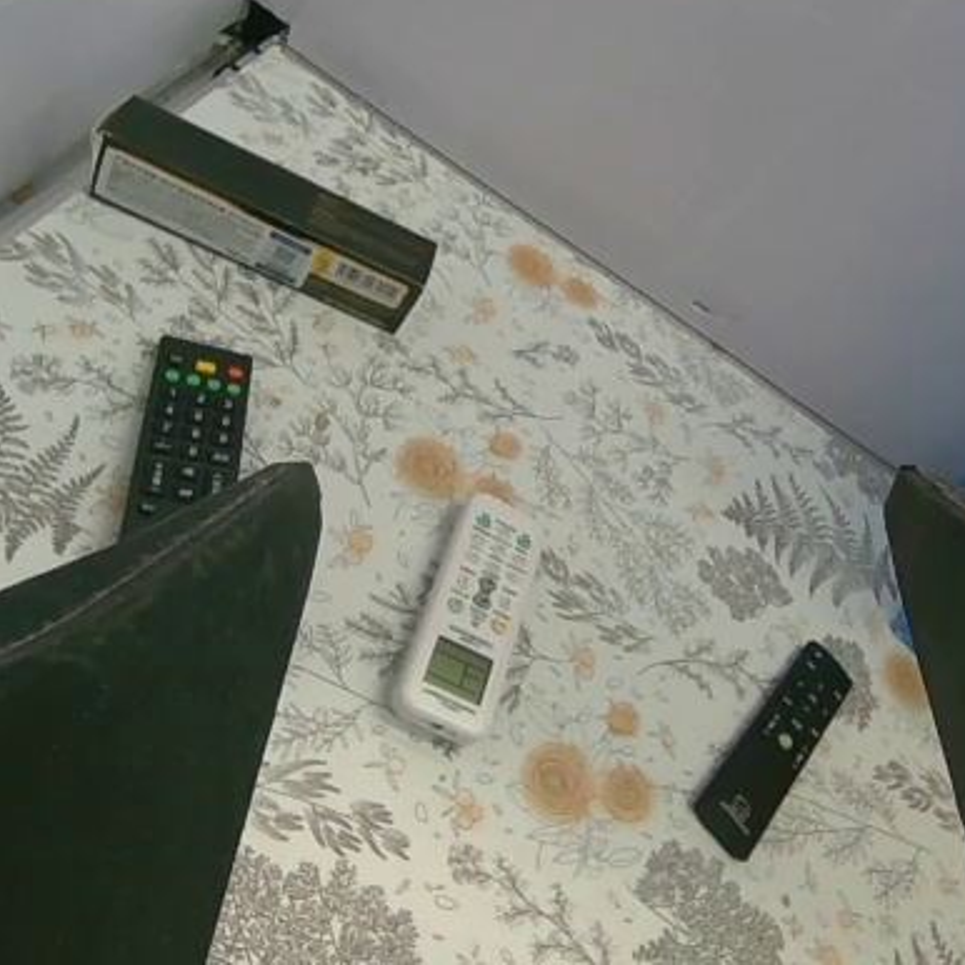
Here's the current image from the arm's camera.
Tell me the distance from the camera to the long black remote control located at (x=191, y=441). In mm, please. 467 millimetres
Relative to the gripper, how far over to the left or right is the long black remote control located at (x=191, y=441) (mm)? left by 202 millimetres
